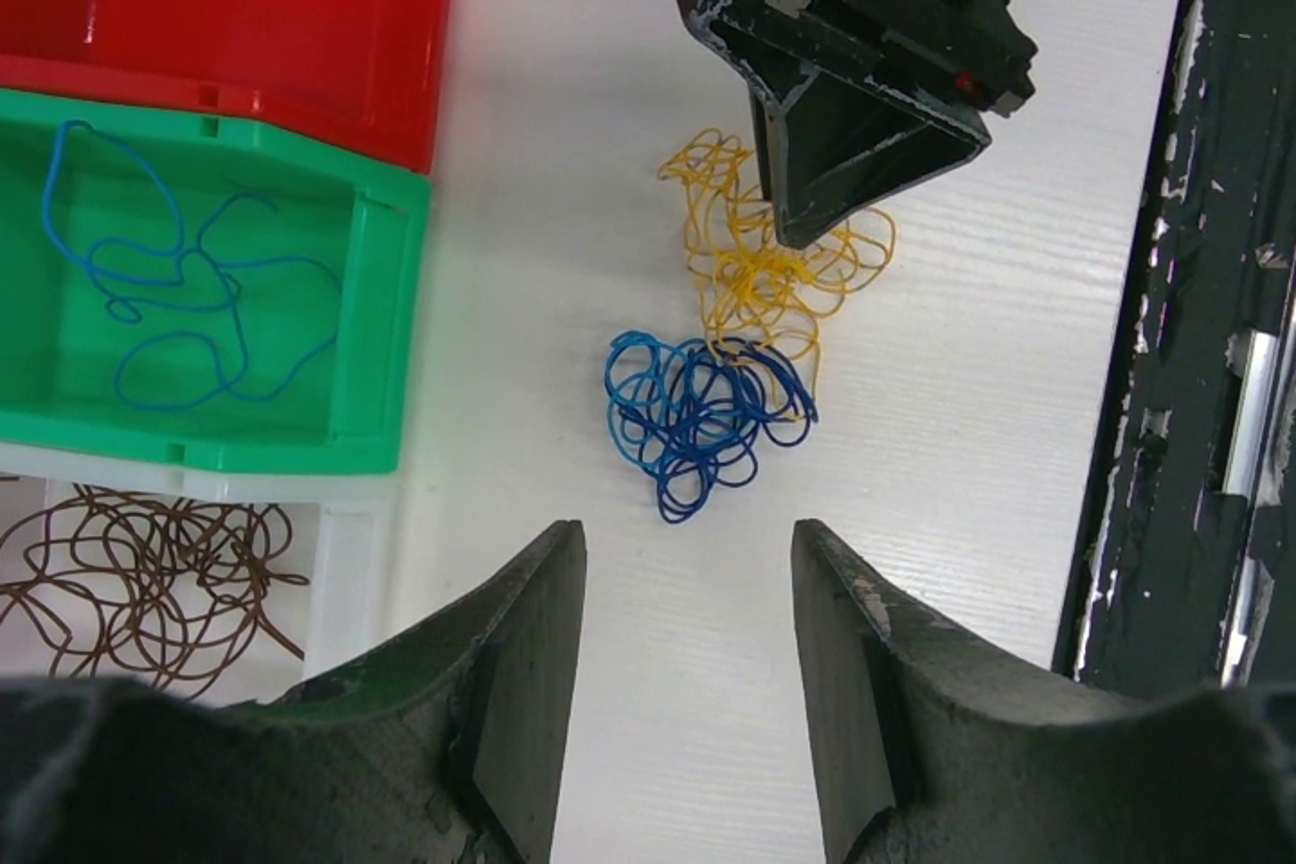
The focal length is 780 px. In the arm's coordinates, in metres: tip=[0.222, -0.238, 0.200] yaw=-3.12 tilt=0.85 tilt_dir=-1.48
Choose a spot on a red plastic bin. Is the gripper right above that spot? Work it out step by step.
Red plastic bin: at (321, 67)
Going straight down, the gripper lands at: (725, 462)
Error right in the picture ≈ -0.172 m
Error up in the picture ≈ 0.173 m
Picture right, in the arm's axes = (cos(yaw), sin(yaw)) = (cos(-3.12), sin(-3.12)) = (-1.000, -0.022)
Picture up, in the arm's axes = (-sin(yaw), cos(yaw)) = (0.022, -1.000)
Move = error right × picture right + error up × picture up = -0.172 × (-1.000, -0.022) + 0.173 × (0.022, -1.000) = (0.176, -0.169) m
Goal = tip + move = (0.222, -0.238) + (0.176, -0.169) = (0.398, -0.407) m
Distance to move = √(0.176² + (-0.169)²) = 0.244 m
Lined up (within 0.02 m)? 0.244 ≥ 0.02, so no
